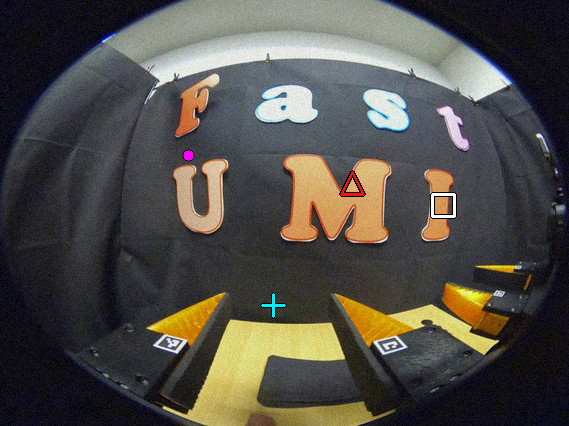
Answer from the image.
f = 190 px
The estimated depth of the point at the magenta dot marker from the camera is 69.4 centimeters.
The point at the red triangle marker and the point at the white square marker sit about 34.9 centimeters from each other.
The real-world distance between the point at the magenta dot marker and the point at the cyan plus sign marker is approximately 78.6 centimeters.
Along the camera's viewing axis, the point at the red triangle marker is 59.0 centimeters out.
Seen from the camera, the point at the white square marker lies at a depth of 48.6 centimeters.
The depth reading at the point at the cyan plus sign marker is 67.9 centimeters.
